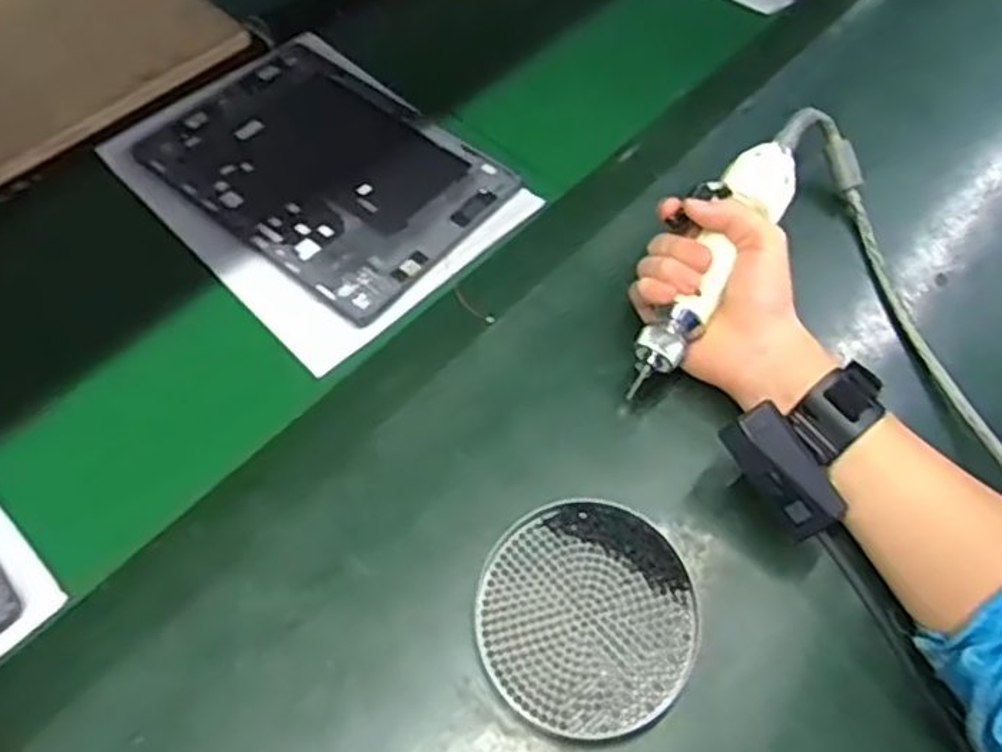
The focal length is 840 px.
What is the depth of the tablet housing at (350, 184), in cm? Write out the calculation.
Edges: (133, 146), (519, 187)
Real span ≈ 29.1 cm
Apparent span = √((519 - 133)² + (187 - 146)²) = 388 px
Distance = focal length · real span / apparent span = 840 · 29.1 / 388 = 63.0 cm
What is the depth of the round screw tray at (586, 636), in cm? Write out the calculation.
Edges: (586, 500), (586, 743)
Real span ≈ 12.9 cm
Apparent span = 743 - 500 = 243 px
Distance = focal length · real span / apparent span = 840 · 12.9 / 243 = 44.6 cm
